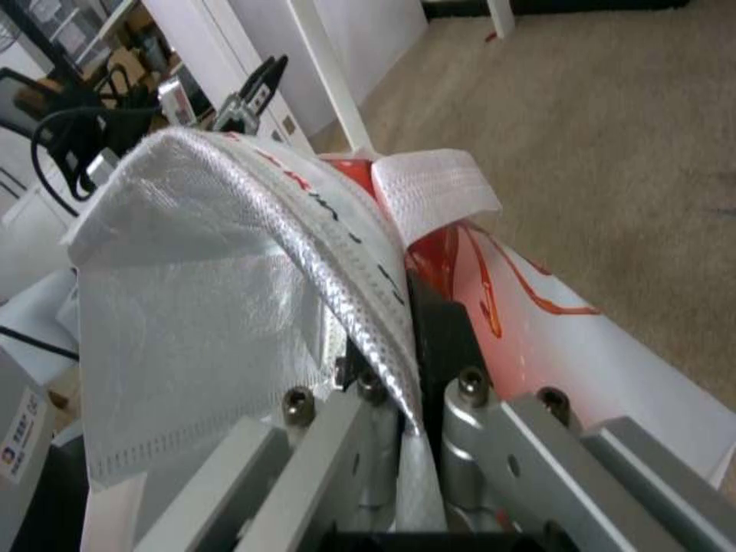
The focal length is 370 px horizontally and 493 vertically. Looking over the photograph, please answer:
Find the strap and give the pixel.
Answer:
(435, 188)

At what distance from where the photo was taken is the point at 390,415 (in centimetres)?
9.2

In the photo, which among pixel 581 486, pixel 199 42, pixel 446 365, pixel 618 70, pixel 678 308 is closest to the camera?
pixel 581 486

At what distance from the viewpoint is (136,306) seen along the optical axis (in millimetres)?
177

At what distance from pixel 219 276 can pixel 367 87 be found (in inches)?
53.83

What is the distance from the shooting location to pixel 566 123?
0.79 metres

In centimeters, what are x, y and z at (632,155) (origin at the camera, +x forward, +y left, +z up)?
(65.9, -46.7, 16.5)

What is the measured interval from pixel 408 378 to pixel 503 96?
3.281 feet

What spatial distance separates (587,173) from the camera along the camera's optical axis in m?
0.69

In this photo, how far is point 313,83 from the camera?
138.1 centimetres

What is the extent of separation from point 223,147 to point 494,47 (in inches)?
46.34

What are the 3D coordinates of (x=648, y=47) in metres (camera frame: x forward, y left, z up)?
(0.764, -0.576, 0.360)

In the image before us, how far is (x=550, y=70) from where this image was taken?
2.962ft

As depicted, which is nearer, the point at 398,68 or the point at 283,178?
the point at 283,178

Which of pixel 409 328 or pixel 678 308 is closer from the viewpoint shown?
pixel 409 328

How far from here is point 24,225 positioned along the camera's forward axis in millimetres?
2291

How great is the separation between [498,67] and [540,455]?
3.670 ft

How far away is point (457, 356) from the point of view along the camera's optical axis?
10.4 cm
